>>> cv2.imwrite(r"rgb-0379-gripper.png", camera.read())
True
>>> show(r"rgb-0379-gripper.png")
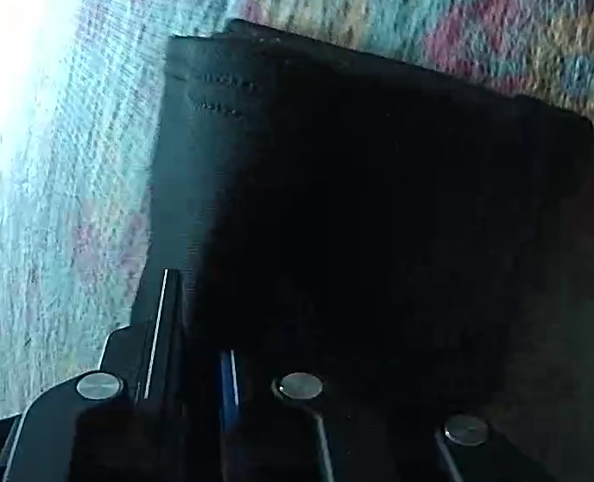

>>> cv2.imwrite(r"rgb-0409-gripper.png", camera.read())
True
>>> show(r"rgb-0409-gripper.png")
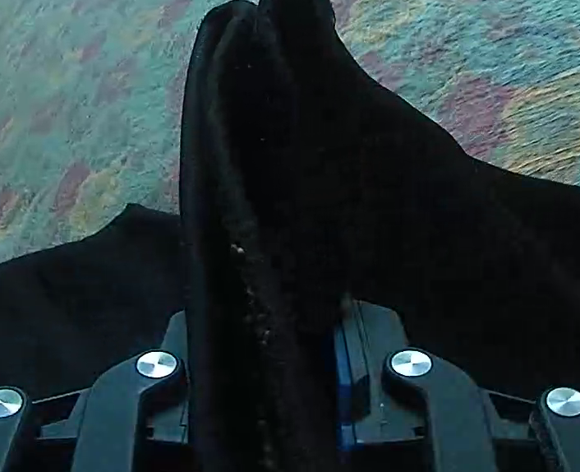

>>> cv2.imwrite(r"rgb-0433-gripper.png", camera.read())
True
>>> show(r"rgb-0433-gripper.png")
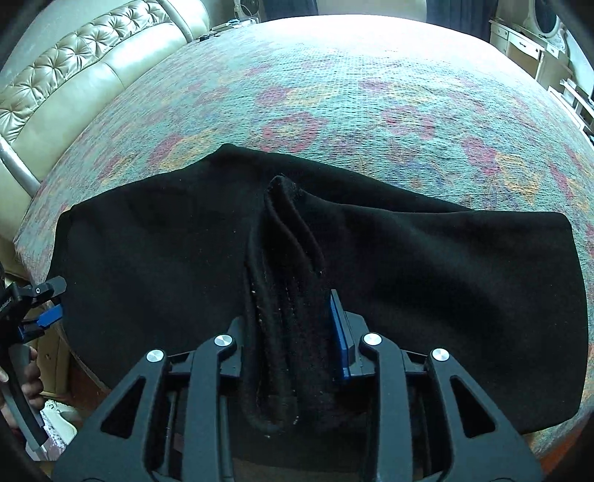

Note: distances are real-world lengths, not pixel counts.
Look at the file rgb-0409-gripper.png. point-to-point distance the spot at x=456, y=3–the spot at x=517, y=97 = 11 centimeters
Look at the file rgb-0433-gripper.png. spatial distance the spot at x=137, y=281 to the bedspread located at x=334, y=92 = 32 centimeters
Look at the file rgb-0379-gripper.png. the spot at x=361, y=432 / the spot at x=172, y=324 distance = 5 centimeters
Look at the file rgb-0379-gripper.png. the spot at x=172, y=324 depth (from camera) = 12 centimeters
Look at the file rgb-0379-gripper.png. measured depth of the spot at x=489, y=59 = 12 centimeters
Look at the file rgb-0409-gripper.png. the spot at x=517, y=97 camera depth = 30 centimeters
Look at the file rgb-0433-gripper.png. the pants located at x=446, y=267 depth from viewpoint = 11 centimeters
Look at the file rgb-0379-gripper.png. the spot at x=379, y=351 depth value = 13 centimeters
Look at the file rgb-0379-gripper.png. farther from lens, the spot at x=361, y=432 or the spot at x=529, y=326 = the spot at x=529, y=326
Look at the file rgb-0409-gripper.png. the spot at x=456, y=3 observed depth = 35 centimeters
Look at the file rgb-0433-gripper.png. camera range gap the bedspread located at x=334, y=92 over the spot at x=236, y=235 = 11 centimeters
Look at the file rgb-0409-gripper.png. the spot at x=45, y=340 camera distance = 39 centimeters
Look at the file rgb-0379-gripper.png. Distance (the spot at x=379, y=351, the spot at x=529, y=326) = 4 centimeters
